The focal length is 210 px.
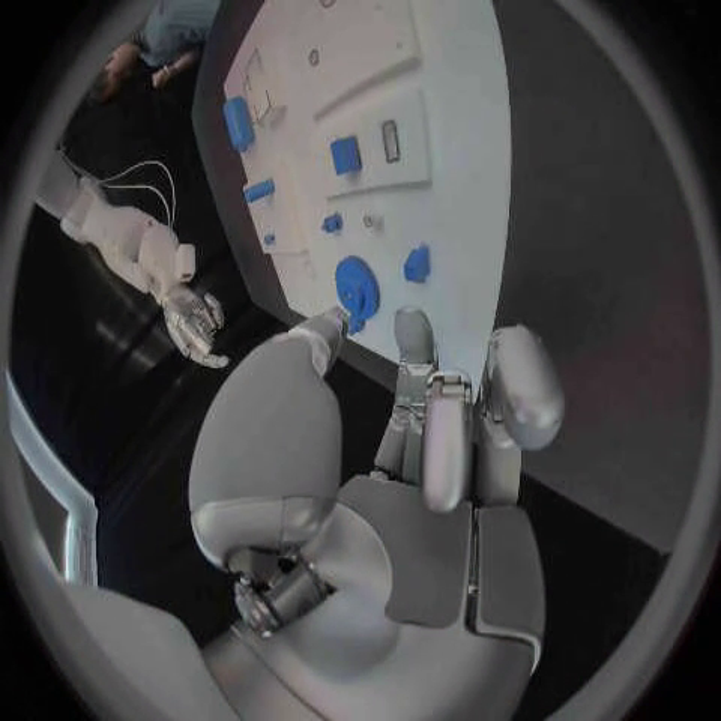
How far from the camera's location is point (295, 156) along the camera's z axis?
6.94 inches

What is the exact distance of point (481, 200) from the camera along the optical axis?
10.3 centimetres

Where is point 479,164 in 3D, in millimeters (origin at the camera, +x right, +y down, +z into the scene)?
(71, -96, 91)

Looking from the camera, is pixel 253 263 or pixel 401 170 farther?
pixel 253 263

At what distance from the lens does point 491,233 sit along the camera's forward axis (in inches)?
4.34

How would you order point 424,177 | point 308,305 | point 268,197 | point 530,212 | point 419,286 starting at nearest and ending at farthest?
point 530,212
point 424,177
point 419,286
point 268,197
point 308,305

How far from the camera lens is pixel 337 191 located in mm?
170

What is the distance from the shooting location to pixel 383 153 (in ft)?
0.39

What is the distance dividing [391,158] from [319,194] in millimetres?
103

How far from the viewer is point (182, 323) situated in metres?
0.27

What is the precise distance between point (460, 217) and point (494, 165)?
39mm

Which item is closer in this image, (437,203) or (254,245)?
(437,203)

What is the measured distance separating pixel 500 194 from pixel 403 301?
12.3 centimetres

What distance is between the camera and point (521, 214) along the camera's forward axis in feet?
0.29

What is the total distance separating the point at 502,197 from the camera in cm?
9.3

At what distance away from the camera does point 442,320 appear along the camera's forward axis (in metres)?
0.18

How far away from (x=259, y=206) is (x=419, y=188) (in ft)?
0.91

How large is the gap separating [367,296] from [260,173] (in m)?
0.23

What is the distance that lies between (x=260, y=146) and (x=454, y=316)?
12.09 inches

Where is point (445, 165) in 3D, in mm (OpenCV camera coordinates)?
(54, -103, 106)

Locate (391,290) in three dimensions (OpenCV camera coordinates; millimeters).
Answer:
(28, -58, 206)

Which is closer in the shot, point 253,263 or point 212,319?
point 212,319

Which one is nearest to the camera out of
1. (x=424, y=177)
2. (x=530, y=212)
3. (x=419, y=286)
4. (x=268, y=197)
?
(x=530, y=212)
